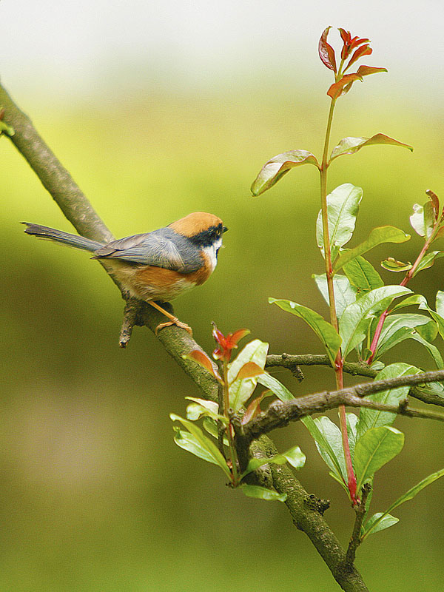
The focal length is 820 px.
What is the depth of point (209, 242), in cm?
40.5
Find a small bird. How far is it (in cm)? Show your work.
Pixel: (155, 257)
Edges: (24, 231), (217, 262)
Span in pixels = √((217 − 24)² + (262 − 231)²) = 195 px
Physical span ≈ 9.3 cm
Depth = focal length × physical span ÷ span in pixels = 820 × 9.3 ÷ 195 = 39.1 cm
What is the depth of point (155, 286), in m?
0.377
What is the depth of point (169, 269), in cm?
39.3
